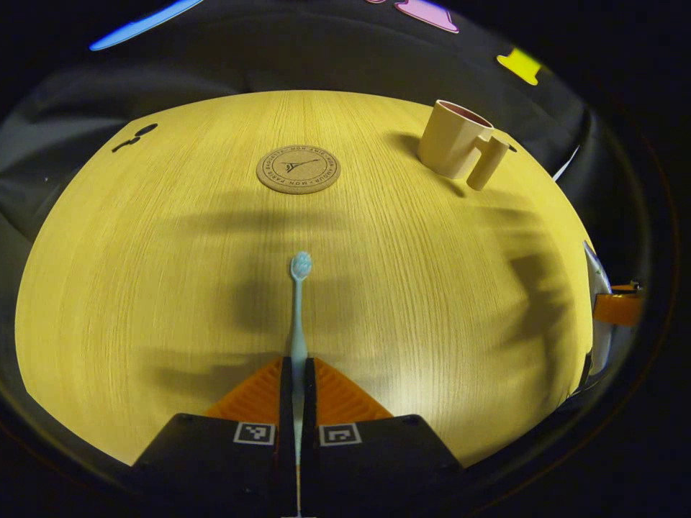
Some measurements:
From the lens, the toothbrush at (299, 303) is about 15.0 cm away.
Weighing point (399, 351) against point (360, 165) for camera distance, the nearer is point (399, 351).
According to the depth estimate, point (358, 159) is 25.0 cm from the camera.
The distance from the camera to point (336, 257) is 18.0 cm.
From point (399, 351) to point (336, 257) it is 9.4 cm.
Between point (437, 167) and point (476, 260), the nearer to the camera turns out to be point (476, 260).
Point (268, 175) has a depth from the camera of 21.4 cm.
